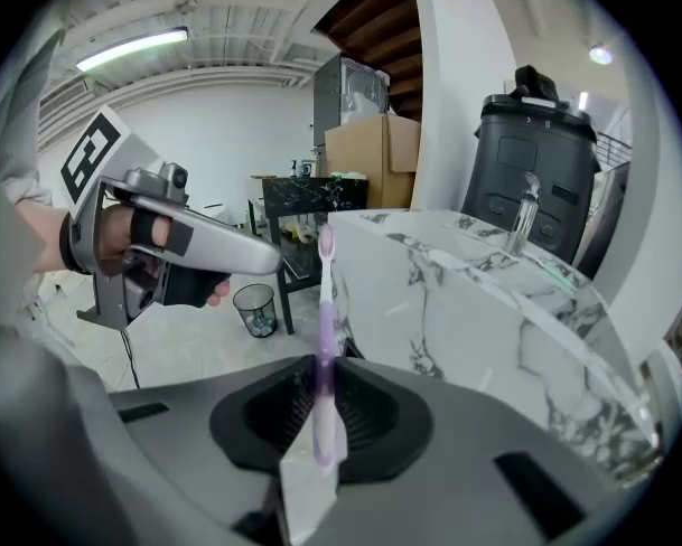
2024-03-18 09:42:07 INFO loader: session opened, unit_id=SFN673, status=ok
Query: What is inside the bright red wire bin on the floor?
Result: The bin is dark, not red; something bluish is in it.
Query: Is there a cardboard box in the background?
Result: Yes, a brown one.
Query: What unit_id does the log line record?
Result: SFN673
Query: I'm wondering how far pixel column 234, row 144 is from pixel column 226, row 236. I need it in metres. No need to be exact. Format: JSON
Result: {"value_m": 3.20}
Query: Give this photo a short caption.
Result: Gripper camera view beside a marble-patterned surface
